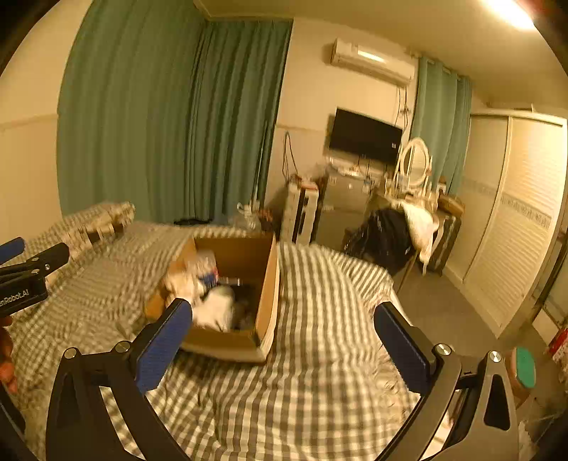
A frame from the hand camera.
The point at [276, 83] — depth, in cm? 179.9 cm.
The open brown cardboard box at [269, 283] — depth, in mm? 326 mm.
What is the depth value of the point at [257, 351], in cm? 27.2 cm.
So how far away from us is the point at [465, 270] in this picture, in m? 1.764 m.
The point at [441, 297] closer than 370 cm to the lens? Yes.
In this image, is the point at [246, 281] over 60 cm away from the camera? No.
